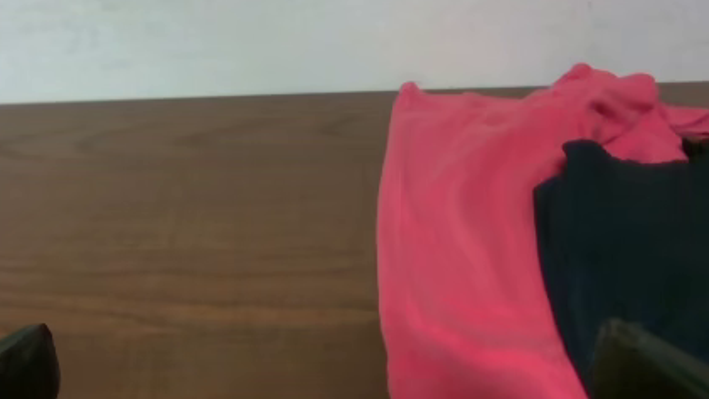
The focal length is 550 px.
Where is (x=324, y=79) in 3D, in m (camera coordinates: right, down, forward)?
(-0.034, -0.134, 0.603)

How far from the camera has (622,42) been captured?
59.6 cm

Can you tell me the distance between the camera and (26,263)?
0.370m

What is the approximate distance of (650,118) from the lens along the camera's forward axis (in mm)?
506

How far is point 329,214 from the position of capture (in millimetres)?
421

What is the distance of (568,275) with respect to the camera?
34.0cm

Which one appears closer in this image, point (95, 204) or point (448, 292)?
point (448, 292)

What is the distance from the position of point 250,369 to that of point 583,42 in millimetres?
496

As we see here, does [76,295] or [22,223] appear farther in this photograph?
[22,223]

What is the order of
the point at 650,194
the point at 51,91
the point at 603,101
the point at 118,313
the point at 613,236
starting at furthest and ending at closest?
the point at 51,91, the point at 603,101, the point at 650,194, the point at 613,236, the point at 118,313

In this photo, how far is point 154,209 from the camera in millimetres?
425

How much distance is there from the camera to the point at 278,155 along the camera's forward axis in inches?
19.55

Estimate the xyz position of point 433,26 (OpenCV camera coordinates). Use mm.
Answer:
(83, -184, 575)

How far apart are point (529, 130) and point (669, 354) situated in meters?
0.412

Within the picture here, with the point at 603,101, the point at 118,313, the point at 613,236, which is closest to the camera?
the point at 118,313

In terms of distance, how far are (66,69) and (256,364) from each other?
1.473ft

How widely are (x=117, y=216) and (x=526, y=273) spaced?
0.991ft

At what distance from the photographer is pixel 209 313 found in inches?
13.18

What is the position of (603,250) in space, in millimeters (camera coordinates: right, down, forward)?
(156, 31, 355)

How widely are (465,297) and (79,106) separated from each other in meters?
0.480

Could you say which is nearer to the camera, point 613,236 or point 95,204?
point 613,236

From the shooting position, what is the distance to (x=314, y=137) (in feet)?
1.721

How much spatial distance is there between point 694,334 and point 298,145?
13.20 inches
